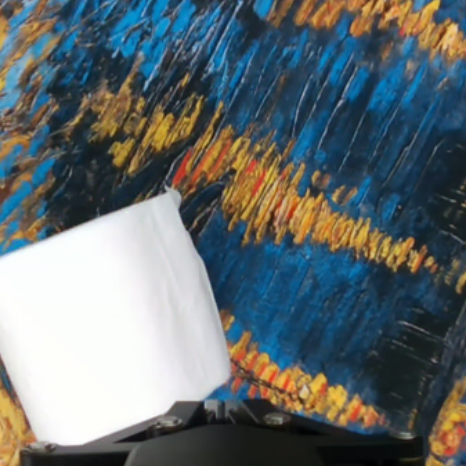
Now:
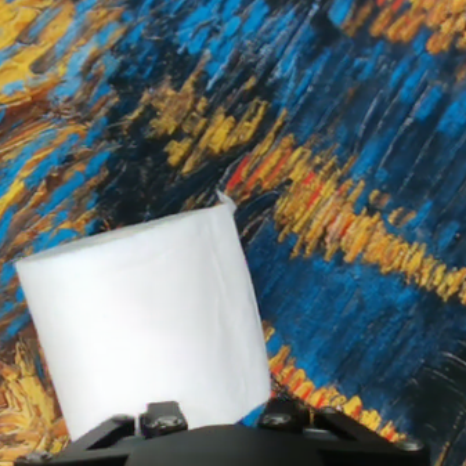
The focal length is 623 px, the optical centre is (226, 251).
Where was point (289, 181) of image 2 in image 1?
[233, 171]
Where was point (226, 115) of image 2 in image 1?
[165, 113]
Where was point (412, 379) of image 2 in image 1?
[372, 351]
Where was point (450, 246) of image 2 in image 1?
[393, 218]
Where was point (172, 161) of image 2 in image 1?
[117, 162]
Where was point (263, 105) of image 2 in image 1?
[200, 100]
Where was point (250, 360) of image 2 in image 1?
[206, 343]
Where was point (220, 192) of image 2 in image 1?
[167, 188]
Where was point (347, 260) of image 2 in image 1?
[297, 242]
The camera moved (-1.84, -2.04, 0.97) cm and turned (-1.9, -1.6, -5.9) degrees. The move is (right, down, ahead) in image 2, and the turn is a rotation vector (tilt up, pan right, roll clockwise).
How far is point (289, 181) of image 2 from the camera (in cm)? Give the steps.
Match in image 1: (233, 171)
Lens distortion: small
Without the rotation = (233, 171) rotated by (1.9, 1.6, 5.9) degrees = (260, 152)
Disparity in x = 260 - 289 = -29 px
Pixels from centre = 260 - 226 = 34 px
Depth = (focal length * move right - pixels from centre * move ahead) / disparity = (623 * (-1.84) - 34 * 0.97) / (-29) = (-1146.32 - 32.98) / (-29) = -1179.3 / (-29) = 40.7 cm
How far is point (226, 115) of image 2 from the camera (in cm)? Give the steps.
Match in image 1: (165, 113)
Lens distortion: small
Without the rotation = (165, 113) rotated by (1.9, 1.6, 5.9) degrees = (198, 87)
Disparity in x = 198 - 226 = -28 px
Pixels from centre = 198 - 226 = -28 px
Depth = (focal length * move right - pixels from centre * move ahead) / disparity = (623 * (-1.84) - (-28) * 0.97) / (-28) = (-1146.32 - (-27.16)) / (-28) = -1119.16 / (-28) = 40.0 cm
